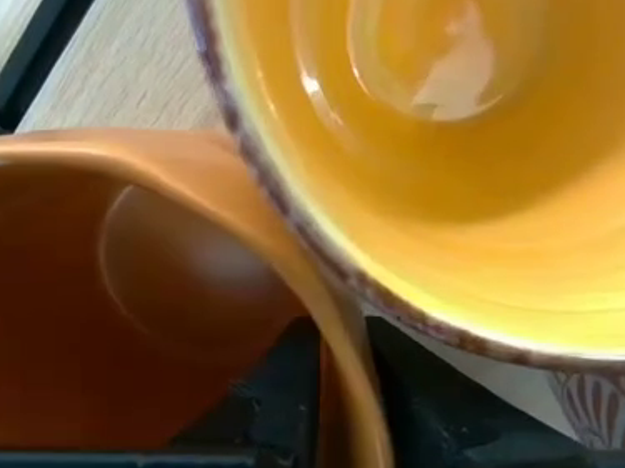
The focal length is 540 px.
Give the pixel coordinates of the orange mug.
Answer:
(77, 292)

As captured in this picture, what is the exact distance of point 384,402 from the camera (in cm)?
8.4

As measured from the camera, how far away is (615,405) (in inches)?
3.55

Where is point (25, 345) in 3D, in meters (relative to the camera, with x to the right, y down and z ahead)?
(-0.069, 0.027, 0.126)

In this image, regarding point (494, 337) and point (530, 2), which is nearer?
point (494, 337)

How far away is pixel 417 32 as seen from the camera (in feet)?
0.42

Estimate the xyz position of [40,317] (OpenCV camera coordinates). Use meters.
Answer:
(-0.067, 0.021, 0.131)

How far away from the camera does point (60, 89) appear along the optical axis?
149 mm

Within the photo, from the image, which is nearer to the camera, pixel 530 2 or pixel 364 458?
pixel 364 458

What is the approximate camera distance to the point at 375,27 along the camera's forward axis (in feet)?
0.41

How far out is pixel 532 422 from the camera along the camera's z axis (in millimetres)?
66

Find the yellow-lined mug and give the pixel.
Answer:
(512, 127)

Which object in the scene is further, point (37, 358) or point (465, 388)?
point (37, 358)

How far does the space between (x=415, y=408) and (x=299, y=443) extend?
0.02 meters

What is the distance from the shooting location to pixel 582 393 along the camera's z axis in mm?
103

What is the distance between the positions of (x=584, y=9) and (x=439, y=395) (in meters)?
0.09

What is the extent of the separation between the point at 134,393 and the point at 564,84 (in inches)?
4.98

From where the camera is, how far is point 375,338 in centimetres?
9.3

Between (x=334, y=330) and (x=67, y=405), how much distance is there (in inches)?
3.52
